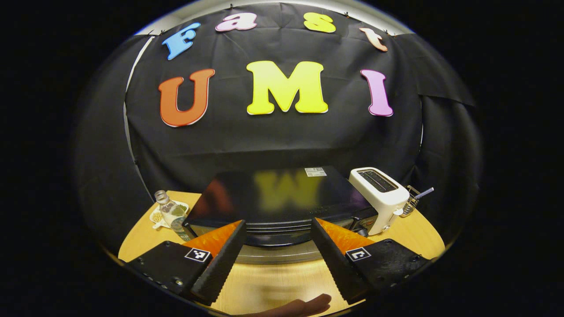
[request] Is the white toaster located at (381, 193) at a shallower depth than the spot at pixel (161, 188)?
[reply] Yes.
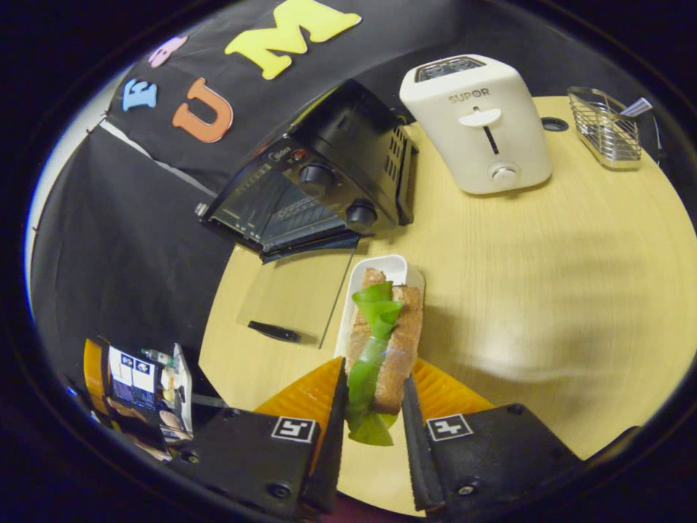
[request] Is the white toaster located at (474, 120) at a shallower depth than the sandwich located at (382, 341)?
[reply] No.
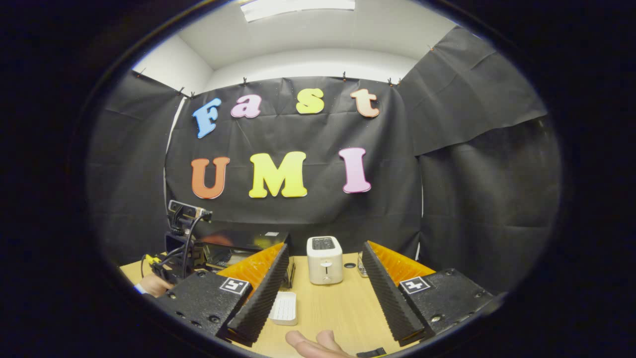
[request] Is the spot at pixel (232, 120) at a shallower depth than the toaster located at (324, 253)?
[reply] No.
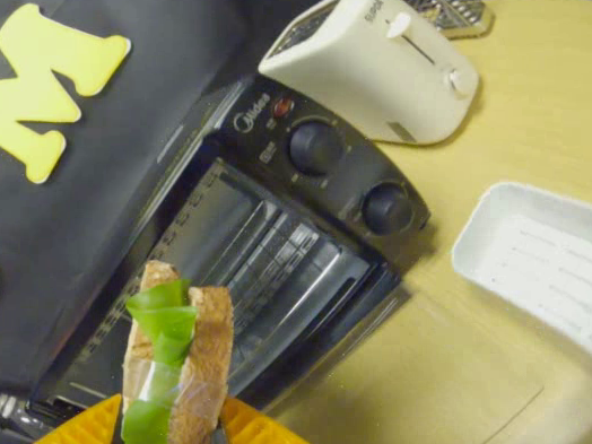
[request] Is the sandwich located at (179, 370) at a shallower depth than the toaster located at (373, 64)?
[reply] Yes.
